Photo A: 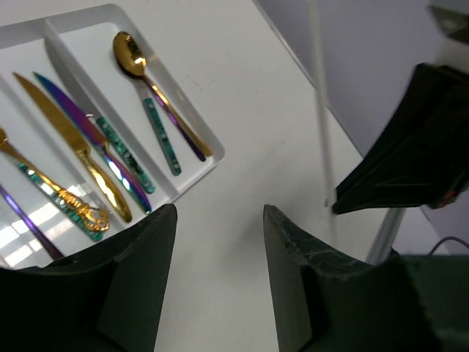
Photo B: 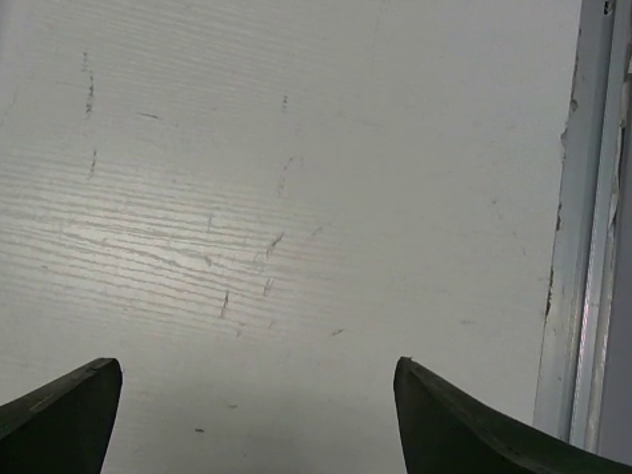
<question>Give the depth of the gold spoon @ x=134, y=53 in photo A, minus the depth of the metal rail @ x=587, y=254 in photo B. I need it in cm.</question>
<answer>7.1 cm</answer>
